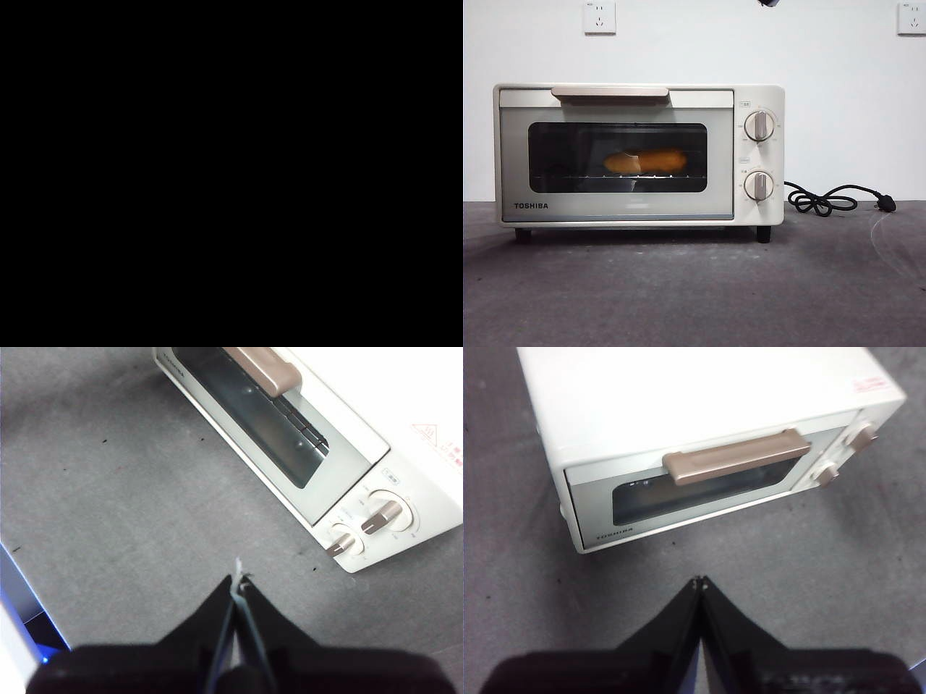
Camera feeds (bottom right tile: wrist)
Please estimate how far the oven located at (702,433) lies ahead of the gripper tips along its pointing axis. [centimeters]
~16.7 centimeters
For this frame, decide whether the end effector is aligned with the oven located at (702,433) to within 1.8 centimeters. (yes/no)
No
